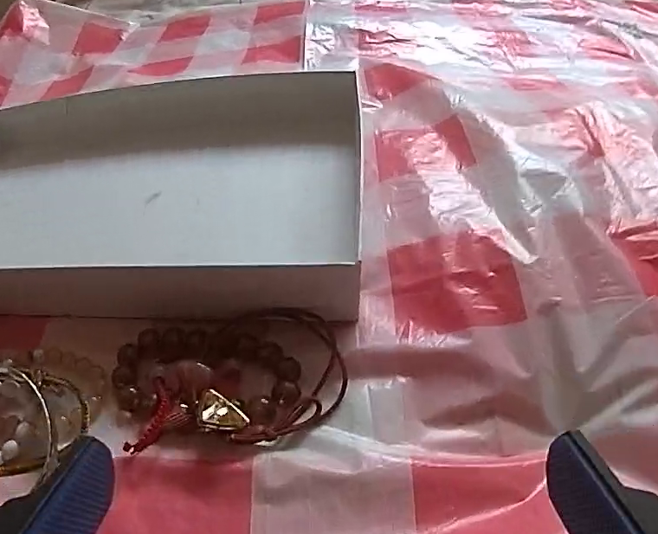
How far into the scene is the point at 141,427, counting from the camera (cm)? 19.9 cm.
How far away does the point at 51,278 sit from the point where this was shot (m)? 0.222 m.
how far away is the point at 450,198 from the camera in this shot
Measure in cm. 27.2 cm.
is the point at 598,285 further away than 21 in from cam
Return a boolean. False
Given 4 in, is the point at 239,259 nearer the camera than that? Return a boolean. False
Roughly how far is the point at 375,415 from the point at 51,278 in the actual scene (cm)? 15.7 cm.
